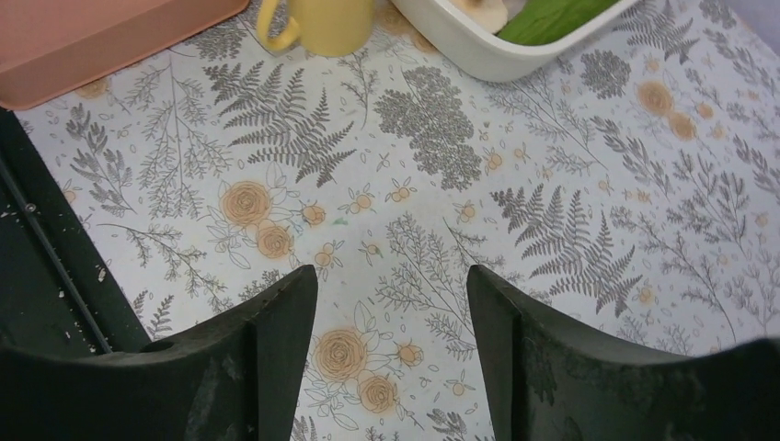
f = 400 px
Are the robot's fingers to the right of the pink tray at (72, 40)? yes
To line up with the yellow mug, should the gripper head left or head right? left
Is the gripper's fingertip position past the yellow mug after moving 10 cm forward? no
